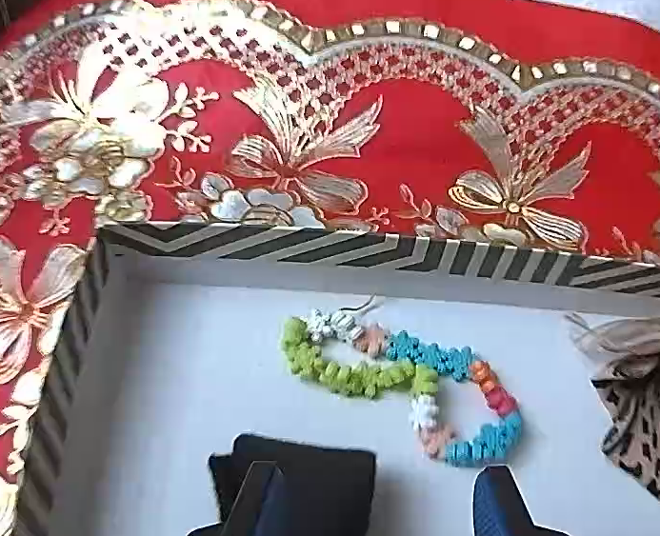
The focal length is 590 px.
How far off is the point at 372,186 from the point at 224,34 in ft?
0.377

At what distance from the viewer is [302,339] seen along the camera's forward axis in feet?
0.690

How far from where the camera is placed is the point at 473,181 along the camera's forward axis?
0.271 metres

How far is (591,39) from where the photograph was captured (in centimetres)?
28.7

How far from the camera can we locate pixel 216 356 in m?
0.211

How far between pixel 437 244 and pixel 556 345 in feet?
0.222

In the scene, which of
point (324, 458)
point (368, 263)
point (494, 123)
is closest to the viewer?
point (324, 458)

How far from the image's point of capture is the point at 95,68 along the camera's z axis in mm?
286

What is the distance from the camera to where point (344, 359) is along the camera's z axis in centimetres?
21.2

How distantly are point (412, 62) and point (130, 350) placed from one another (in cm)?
19.1

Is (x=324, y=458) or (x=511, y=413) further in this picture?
(x=511, y=413)

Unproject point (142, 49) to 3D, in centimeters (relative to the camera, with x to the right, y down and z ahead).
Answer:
(-10.0, -11.7, 28.7)

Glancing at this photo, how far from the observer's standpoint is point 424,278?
0.721ft

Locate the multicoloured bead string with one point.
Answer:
(404,379)

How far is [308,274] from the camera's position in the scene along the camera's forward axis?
22.0cm

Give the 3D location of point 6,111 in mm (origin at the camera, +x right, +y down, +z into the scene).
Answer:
(-178, -90, 281)

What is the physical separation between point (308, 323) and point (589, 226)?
149mm

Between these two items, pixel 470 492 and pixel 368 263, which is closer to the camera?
pixel 470 492
